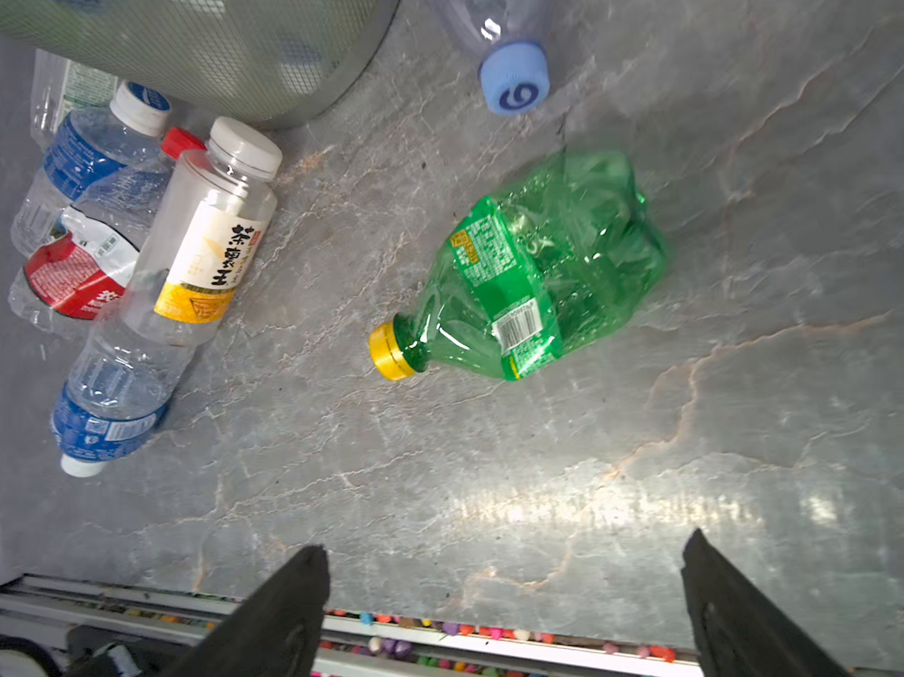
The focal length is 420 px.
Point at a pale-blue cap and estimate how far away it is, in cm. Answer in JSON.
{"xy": [514, 74], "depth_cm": 19.0}
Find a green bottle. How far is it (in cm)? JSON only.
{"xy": [551, 262], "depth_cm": 19.5}
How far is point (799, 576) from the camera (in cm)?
19.1
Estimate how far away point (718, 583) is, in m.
0.077
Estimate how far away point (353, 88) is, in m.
0.275
